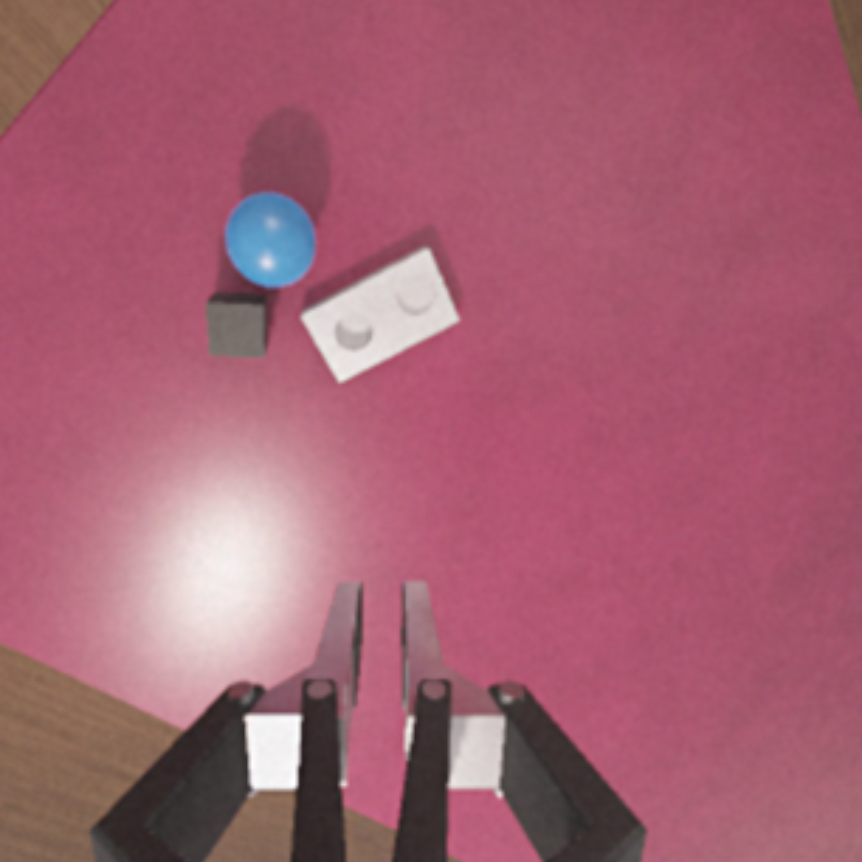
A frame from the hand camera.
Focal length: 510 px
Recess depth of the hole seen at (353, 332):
9 millimeters
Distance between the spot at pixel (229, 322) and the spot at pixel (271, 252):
46 millimeters
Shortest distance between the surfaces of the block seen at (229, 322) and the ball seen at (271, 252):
9 millimeters
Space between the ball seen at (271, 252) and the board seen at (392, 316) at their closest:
20 millimeters
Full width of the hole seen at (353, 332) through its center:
22 millimeters
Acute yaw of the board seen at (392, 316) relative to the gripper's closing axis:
27°
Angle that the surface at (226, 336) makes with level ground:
0°
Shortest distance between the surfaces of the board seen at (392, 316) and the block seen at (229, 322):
18 millimeters
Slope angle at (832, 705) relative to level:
0°
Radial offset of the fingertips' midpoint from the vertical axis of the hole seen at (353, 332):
30 millimeters
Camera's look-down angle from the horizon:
61°
